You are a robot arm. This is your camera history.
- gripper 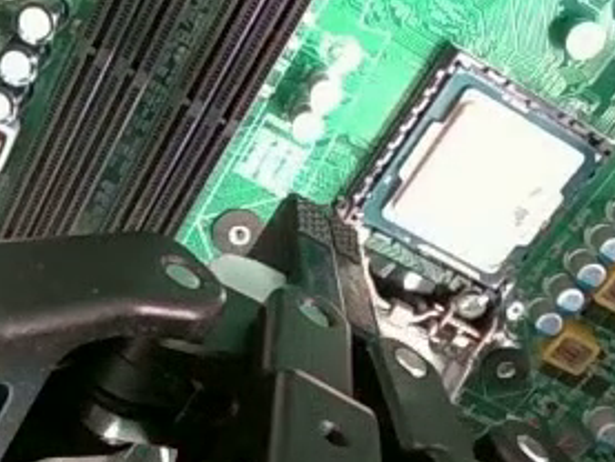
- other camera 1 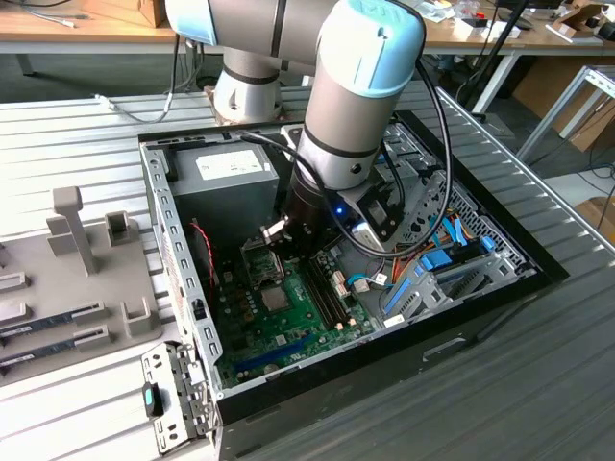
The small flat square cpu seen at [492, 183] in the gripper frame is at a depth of 0.187 metres.
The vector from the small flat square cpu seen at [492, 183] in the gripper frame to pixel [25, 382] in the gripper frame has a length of 0.119 metres.
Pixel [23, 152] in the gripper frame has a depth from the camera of 0.184 metres.
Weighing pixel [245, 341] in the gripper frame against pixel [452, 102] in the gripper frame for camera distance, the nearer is pixel [245, 341] in the gripper frame.
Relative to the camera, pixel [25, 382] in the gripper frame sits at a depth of 0.094 metres.
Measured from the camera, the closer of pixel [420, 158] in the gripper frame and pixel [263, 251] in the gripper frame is pixel [263, 251] in the gripper frame.
